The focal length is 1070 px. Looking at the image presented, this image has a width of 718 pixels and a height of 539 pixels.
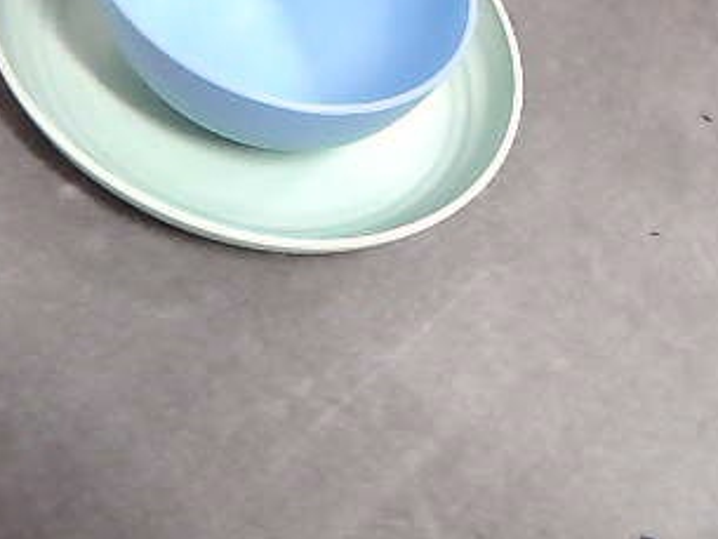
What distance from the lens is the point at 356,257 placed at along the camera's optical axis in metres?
0.39

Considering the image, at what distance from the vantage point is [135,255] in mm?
367

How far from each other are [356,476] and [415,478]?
0.02 meters

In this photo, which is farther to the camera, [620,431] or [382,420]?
[620,431]

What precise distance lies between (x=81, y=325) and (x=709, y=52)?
1.079 ft

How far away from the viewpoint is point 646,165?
0.46 meters

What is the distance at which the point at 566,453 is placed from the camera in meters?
0.38

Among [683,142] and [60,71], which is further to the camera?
[683,142]

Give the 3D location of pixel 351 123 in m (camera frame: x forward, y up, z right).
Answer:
(0.366, 0.049, -0.002)

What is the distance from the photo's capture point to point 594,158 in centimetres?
45.4

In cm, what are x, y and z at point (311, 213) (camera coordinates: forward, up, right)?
(39.1, 2.0, -1.7)

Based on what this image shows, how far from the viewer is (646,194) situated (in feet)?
1.48

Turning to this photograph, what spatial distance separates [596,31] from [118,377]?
28.0cm

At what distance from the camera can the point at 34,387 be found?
0.33 meters

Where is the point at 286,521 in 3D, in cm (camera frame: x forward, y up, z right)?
(33.5, -7.9, -2.3)

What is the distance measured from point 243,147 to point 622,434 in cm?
17.5

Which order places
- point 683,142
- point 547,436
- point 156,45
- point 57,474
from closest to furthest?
point 57,474
point 156,45
point 547,436
point 683,142

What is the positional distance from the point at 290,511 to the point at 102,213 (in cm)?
12.0

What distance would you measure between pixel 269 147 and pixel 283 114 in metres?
0.03

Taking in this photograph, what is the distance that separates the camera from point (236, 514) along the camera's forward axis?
0.33m

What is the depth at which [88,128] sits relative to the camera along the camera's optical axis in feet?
1.24

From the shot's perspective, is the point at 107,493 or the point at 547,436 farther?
the point at 547,436

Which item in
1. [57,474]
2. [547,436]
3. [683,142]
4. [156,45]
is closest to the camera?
[57,474]
